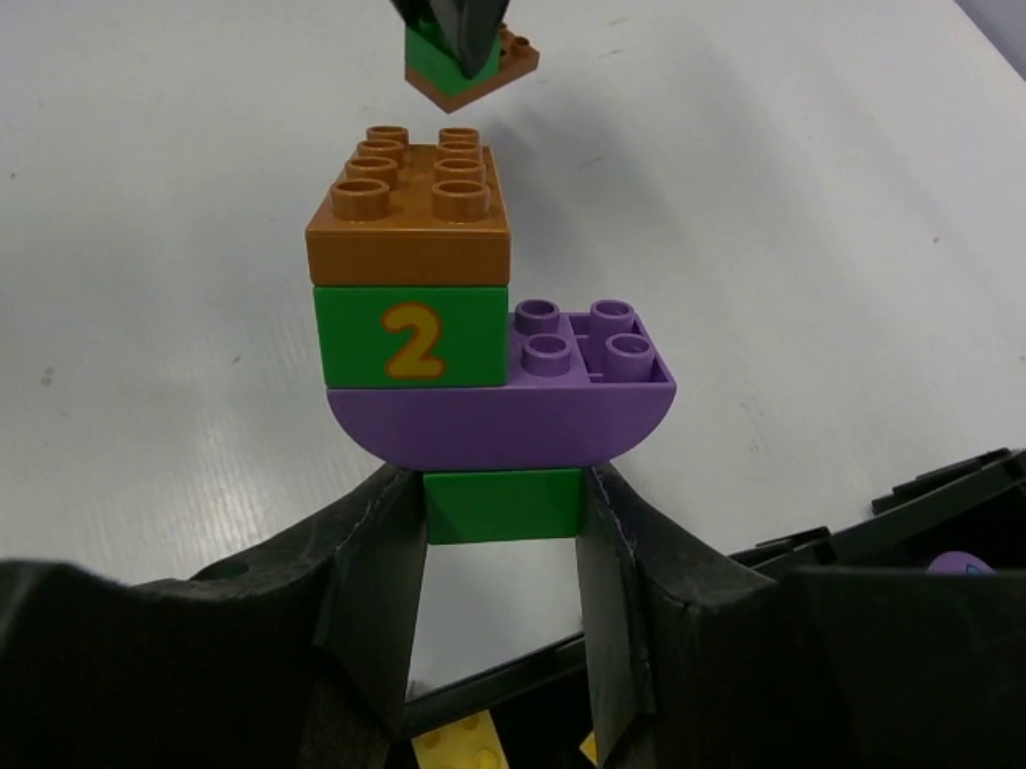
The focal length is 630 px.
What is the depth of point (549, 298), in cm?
32.5
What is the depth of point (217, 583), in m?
0.067
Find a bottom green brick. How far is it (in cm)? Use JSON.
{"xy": [504, 505], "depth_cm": 12.2}
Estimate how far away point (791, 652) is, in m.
0.033
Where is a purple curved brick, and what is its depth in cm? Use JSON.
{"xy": [557, 415], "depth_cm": 11.2}
